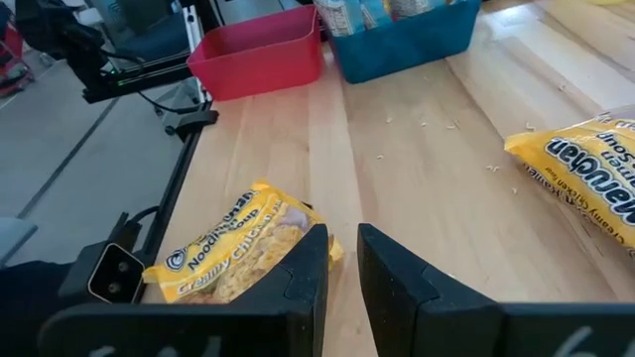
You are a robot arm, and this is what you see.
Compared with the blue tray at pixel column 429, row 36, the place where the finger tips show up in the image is lower.
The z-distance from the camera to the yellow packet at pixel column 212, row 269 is 0.23 meters.
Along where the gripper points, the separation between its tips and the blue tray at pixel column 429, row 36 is 0.34 meters.
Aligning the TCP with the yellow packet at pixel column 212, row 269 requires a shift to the left.
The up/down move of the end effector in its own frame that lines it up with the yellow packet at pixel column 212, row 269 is 0.08 meters down.
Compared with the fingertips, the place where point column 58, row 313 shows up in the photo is lower.
